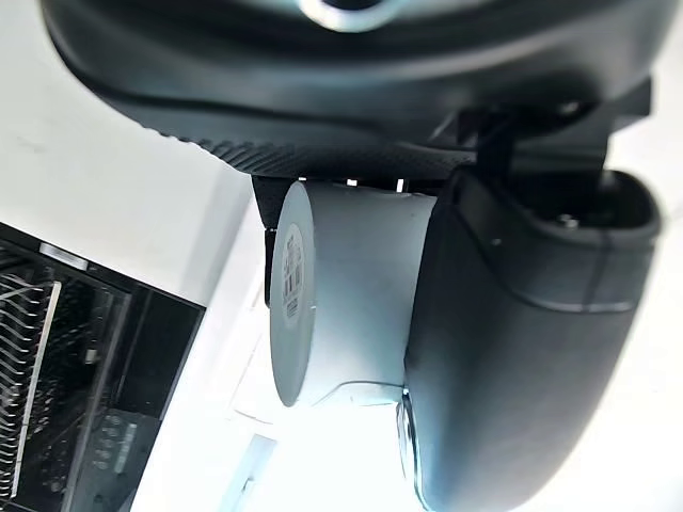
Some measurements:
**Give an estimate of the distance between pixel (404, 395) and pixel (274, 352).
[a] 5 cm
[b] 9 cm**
[a] 5 cm

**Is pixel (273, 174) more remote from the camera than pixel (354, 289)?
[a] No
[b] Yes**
[b] Yes

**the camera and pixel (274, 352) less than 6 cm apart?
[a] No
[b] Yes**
[a] No

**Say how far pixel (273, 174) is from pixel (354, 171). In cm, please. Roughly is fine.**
3 cm

